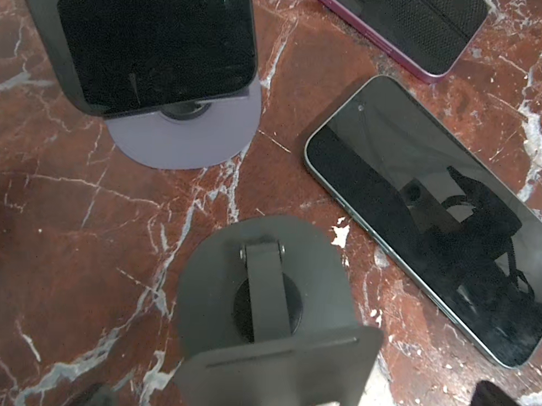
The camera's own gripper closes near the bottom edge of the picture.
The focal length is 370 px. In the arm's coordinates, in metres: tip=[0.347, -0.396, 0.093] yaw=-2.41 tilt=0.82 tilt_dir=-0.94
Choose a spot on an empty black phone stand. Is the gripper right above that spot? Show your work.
Empty black phone stand: at (270, 315)
Spot straight below the gripper: (275, 372)
Error right in the image: about -0.004 m
Error up in the image: about 0.022 m
Image right, in the arm's axes = (cos(yaw), sin(yaw)) = (cos(-2.41), sin(-2.41)) = (-0.744, -0.668)
Image up, in the arm's axes = (-sin(yaw), cos(yaw)) = (0.668, -0.744)
Move = error right * image right + error up * image up = -0.004 * (-0.744, -0.668) + 0.022 * (0.668, -0.744) = (0.018, -0.014) m
New position = tip + move = (0.347, -0.396) + (0.018, -0.014) = (0.365, -0.410) m
Length of the move = sqrt(0.018^2 + (-0.014)^2) = 0.023 m
Lined up (within 0.02 m)? 0.023 >= 0.02, so no
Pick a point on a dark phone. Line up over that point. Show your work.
Dark phone: at (442, 217)
Spot straight below the gripper: (275, 372)
Error right in the image: about 0.086 m
Error up in the image: about 0.069 m
Image right, in the arm's axes = (cos(yaw), sin(yaw)) = (cos(-2.41), sin(-2.41)) = (-0.744, -0.668)
Image up, in the arm's axes = (-sin(yaw), cos(yaw)) = (0.668, -0.744)
Move = error right * image right + error up * image up = 0.086 * (-0.744, -0.668) + 0.069 * (0.668, -0.744) = (-0.018, -0.109) m
New position = tip + move = (0.347, -0.396) + (-0.018, -0.109) = (0.329, -0.505) m
Length of the move = sqrt((-0.018)^2 + (-0.109)^2) = 0.110 m
Lined up before the move (within 0.02 m)? 0.110 >= 0.02, so no
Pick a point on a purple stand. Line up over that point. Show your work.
Purple stand: at (184, 143)
Spot straight below the gripper: (275, 372)
Error right in the image: about -0.050 m
Error up in the image: about 0.105 m
Image right, in the arm's axes = (cos(yaw), sin(yaw)) = (cos(-2.41), sin(-2.41)) = (-0.744, -0.668)
Image up, in the arm's axes = (-sin(yaw), cos(yaw)) = (0.668, -0.744)
Move = error right * image right + error up * image up = -0.050 * (-0.744, -0.668) + 0.105 * (0.668, -0.744) = (0.107, -0.045) m
New position = tip + move = (0.347, -0.396) + (0.107, -0.045) = (0.454, -0.441) m
Length of the move = sqrt(0.107^2 + (-0.045)^2) = 0.116 m
Lined up before the move (within 0.02 m)? 0.116 >= 0.02, so no
